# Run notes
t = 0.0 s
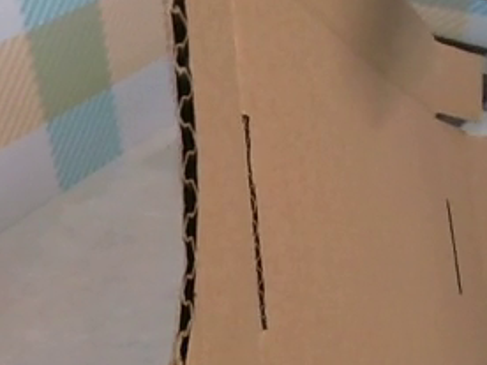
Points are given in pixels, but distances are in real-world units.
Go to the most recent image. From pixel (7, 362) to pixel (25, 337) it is 1.0 in.
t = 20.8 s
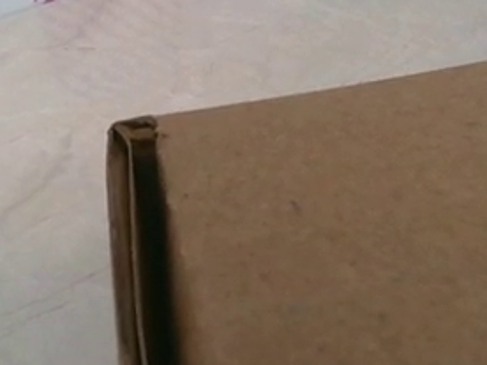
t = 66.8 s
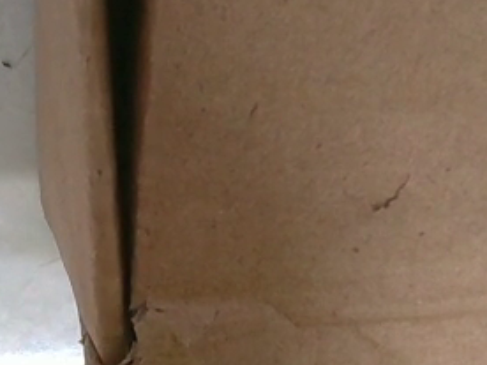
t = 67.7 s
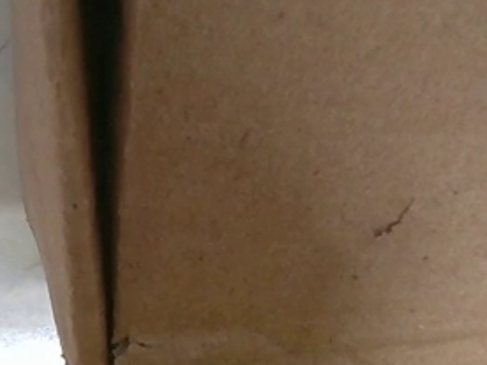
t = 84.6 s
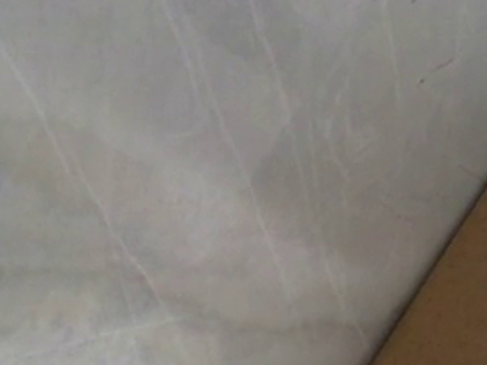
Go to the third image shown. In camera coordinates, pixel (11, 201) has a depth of 4.8 in.
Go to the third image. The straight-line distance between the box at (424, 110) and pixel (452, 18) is 0.6 in.
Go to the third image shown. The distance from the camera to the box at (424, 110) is 4.8 in.
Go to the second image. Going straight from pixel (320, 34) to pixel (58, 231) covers 6.6 in.
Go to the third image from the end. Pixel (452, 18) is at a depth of 4.7 in.
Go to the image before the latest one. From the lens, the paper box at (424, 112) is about 3.9 in away.
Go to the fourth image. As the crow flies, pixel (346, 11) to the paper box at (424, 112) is 0.8 in.
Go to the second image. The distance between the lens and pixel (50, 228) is 10.5 in.
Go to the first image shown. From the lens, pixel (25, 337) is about 19.9 in away.
